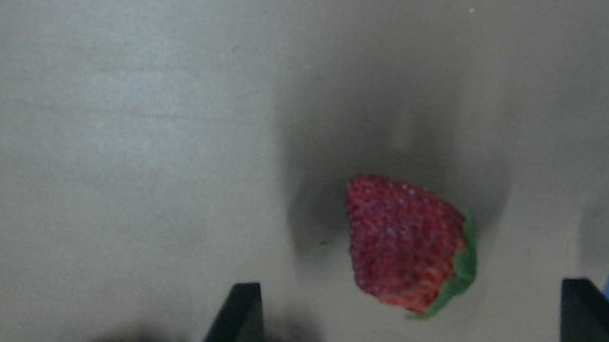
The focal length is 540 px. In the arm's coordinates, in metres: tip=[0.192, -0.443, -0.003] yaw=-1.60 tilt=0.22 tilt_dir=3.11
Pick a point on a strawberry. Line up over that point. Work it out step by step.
Strawberry: at (414, 246)
Where the gripper would land: (407, 285)
Gap right in the image ≈ 0.000 m
Gap up in the image ≈ 0.032 m
Image right, in the arm's axes = (cos(yaw), sin(yaw)) = (cos(-1.60), sin(-1.60)) = (-0.029, -1.000)
Image up, in the arm's axes = (-sin(yaw), cos(yaw)) = (1.000, -0.029)
Move = gap right · image right + gap up · image up = 0.000 · (-0.029, -1.000) + 0.032 · (1.000, -0.029) = (0.032, -0.001) m
Target = tip + move = (0.192, -0.443) + (0.032, -0.001) = (0.224, -0.444) m
Length of the move = √(0.032² + (-0.001)²) = 0.032 m
Lined up already (within 0.02 m)? 0.032 ≥ 0.02, so no
